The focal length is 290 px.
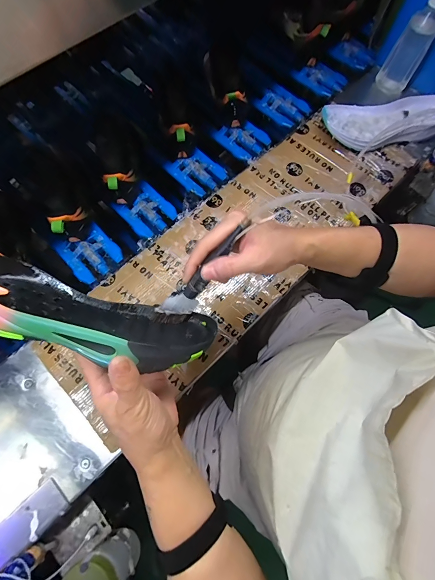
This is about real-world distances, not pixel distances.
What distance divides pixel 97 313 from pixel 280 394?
0.757ft

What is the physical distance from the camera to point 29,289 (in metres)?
0.313

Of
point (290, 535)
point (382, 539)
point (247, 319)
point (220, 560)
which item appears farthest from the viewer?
point (247, 319)

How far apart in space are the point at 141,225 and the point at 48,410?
0.364 meters

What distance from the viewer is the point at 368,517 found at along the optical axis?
213mm

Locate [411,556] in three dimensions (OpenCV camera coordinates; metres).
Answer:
(0.117, 0.160, 0.180)

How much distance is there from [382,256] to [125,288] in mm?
403

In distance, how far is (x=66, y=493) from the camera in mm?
442

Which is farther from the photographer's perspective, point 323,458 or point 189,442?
point 189,442

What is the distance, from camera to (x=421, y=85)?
0.713m

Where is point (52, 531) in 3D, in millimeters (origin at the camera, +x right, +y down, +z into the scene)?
(-255, 373, 478)

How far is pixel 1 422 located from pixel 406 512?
533mm

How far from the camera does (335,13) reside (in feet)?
2.582

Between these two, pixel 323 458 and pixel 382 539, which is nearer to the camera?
pixel 382 539

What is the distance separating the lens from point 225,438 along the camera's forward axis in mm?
566

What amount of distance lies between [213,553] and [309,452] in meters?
0.138

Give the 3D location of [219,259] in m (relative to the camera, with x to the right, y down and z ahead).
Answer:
(0.002, -0.032, 0.304)

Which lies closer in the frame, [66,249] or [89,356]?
[89,356]

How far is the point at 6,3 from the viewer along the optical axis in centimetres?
45.0

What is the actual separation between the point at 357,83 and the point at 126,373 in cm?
87.1

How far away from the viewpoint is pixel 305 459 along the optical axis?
0.285 m

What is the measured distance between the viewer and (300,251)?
12.51 inches

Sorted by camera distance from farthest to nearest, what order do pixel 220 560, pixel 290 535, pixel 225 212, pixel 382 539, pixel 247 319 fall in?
1. pixel 225 212
2. pixel 247 319
3. pixel 220 560
4. pixel 290 535
5. pixel 382 539
